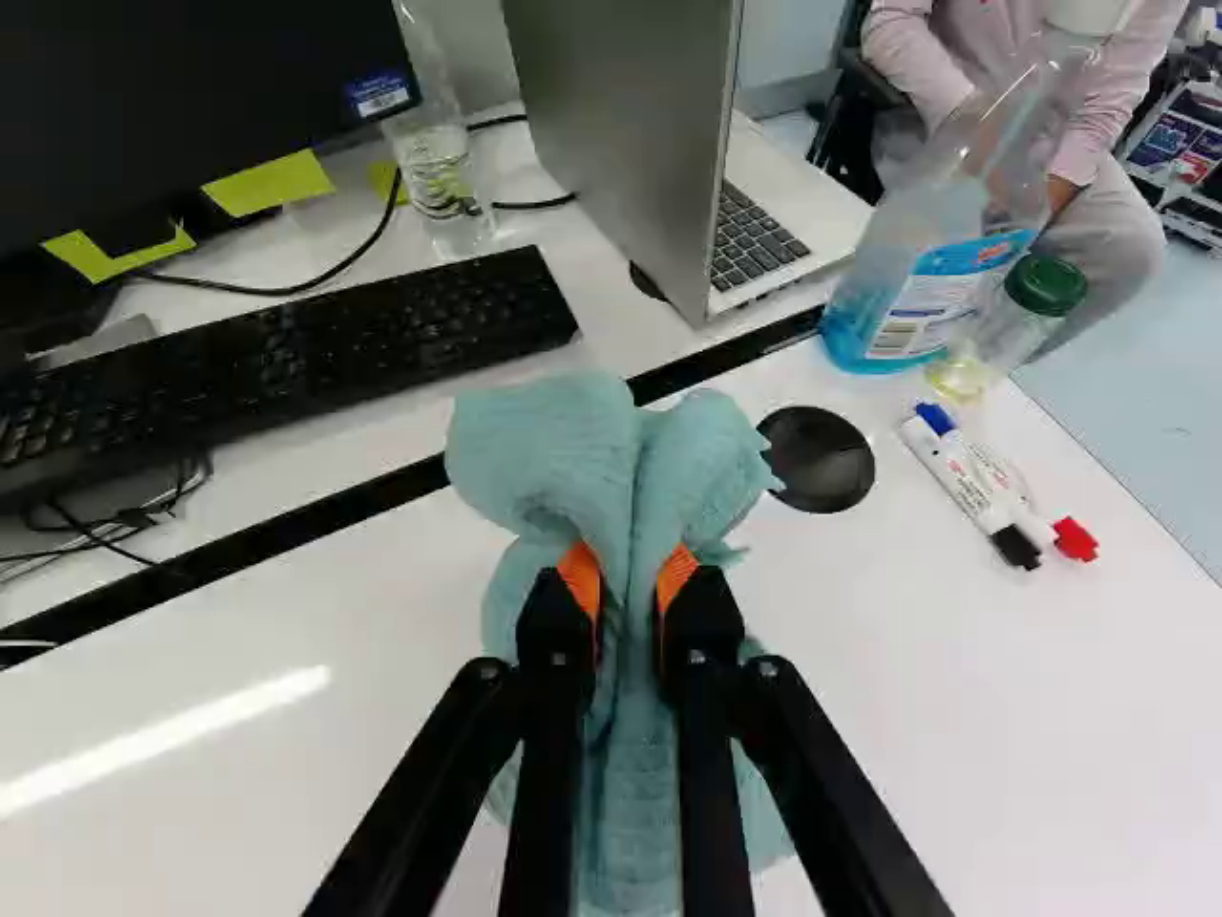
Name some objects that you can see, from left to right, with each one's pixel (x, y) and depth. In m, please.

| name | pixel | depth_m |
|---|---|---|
| black keyboard | [142, 405] | 0.319 |
| yellow sticky note | [296, 176] | 0.328 |
| yellow sticky note | [379, 174] | 0.499 |
| clear plastic bottle | [430, 142] | 0.351 |
| silver laptop | [627, 102] | 0.306 |
| black keyboard | [749, 243] | 0.410 |
| black office chair | [841, 146] | 1.123 |
| clear plastic bottle | [972, 201] | 0.254 |
| clear plastic bottle | [1039, 293] | 0.267 |

